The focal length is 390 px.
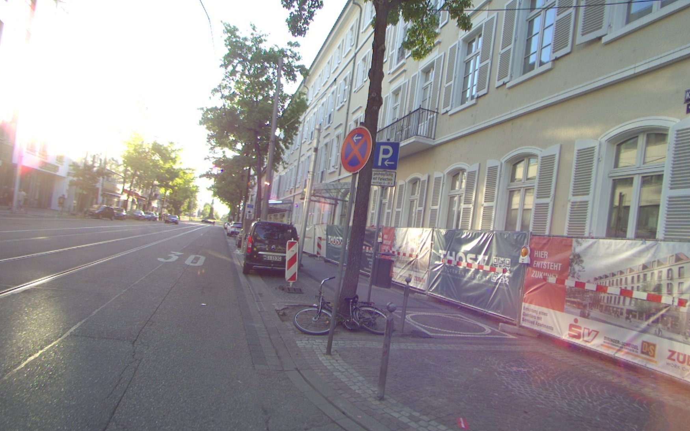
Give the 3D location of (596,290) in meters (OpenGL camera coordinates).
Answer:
(4.10, -1.18, -6.27)

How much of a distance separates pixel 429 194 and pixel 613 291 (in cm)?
753

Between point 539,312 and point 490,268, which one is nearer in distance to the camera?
point 539,312

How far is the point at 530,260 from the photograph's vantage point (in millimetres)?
7664

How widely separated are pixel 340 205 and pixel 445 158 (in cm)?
1140

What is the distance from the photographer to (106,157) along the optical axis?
5593 cm

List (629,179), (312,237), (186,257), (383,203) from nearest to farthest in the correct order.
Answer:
(629,179) → (186,257) → (383,203) → (312,237)

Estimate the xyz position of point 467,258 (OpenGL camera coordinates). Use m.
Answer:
(3.02, -1.03, -9.50)

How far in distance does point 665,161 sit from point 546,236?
2373 millimetres

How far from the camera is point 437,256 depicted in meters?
10.7

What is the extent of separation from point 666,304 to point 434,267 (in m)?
5.88

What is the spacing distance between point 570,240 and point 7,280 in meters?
10.5

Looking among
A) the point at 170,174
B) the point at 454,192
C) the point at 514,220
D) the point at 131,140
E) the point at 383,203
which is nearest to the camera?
the point at 514,220

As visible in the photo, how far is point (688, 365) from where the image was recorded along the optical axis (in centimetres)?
489

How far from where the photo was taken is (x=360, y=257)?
710 cm

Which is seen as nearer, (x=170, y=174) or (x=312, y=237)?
(x=312, y=237)

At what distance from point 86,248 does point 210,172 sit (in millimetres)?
44007

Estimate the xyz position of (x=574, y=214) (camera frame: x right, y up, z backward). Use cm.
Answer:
(448, 2, -756)

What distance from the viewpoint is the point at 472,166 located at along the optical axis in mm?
11037

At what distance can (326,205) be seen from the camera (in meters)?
23.2

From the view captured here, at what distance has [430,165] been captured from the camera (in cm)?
1334

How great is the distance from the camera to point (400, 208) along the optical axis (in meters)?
14.9
